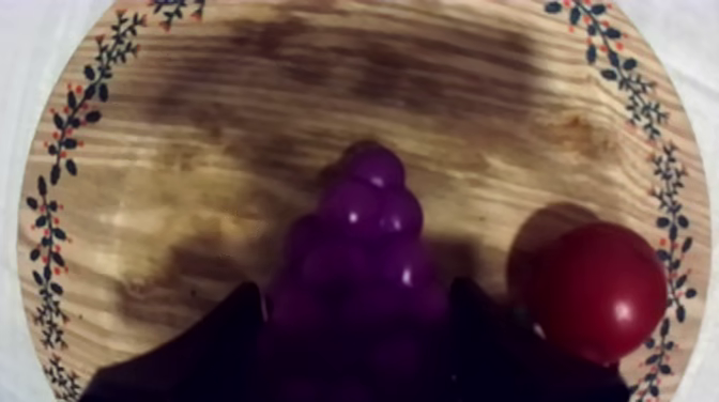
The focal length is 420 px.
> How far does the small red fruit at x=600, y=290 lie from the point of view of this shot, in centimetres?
Looks like 10.5 centimetres.
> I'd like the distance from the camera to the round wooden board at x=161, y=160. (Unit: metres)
The round wooden board at x=161, y=160 sits about 0.139 metres away.
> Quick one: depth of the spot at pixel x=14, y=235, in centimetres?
Roughly 14.3 centimetres from the viewpoint.
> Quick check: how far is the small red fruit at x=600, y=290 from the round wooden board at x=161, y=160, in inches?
roughly 6.0 inches
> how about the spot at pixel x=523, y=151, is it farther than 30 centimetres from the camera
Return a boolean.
false
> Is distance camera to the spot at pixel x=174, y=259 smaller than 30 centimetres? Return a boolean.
true
